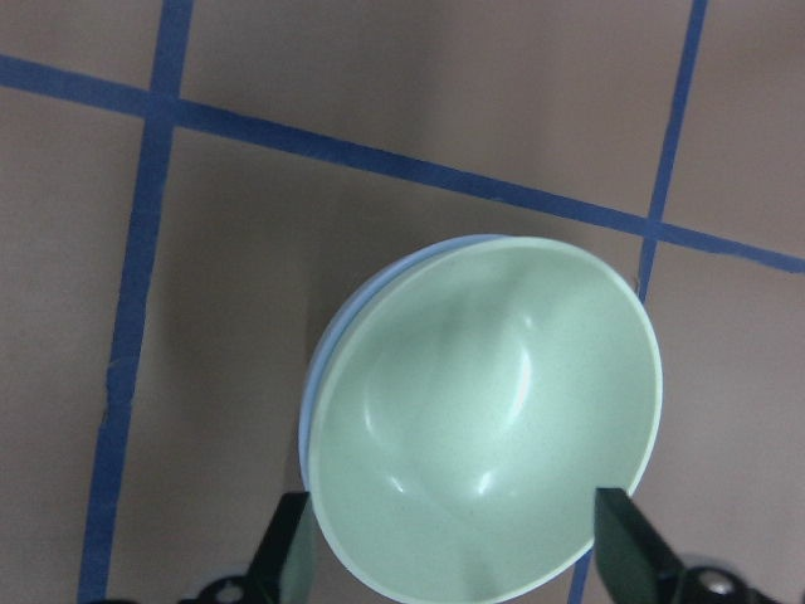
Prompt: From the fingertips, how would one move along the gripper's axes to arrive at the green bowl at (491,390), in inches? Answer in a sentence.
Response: The arm brings its fingertips to the green bowl at (491,390) by translating the gripper 1.0 inches right, 0.2 inches up and 4.5 inches forward.

